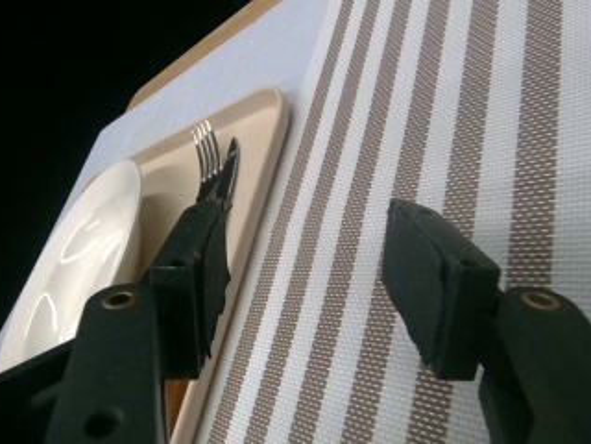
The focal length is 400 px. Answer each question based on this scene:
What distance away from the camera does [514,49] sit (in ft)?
0.51

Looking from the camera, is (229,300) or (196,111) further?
(196,111)

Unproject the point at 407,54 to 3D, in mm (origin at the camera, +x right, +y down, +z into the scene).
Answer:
(54, -81, 198)

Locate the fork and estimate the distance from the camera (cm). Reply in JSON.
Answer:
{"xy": [207, 150], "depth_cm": 28.6}

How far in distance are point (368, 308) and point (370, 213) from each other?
40 millimetres

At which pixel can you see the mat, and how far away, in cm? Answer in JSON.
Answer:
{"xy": [458, 121], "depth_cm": 15.8}

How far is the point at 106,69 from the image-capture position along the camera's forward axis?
117.1 cm

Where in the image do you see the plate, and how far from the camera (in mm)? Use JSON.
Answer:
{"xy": [87, 250], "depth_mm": 362}

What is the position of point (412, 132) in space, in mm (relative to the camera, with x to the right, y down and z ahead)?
(49, -38, 172)

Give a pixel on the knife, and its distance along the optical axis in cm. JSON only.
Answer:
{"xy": [229, 171], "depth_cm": 25.7}

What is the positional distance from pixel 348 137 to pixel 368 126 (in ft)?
0.04

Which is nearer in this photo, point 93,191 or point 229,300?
point 229,300

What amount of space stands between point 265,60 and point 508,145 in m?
0.22

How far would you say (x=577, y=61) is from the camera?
136 mm

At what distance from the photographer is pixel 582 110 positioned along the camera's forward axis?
0.421 ft

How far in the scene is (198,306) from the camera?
0.252ft

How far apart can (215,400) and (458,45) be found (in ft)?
0.62

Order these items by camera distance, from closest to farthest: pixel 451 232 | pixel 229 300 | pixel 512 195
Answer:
pixel 451 232, pixel 512 195, pixel 229 300

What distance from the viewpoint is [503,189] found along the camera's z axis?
0.13 meters

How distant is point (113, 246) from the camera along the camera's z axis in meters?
0.36

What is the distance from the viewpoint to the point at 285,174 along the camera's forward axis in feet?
0.73
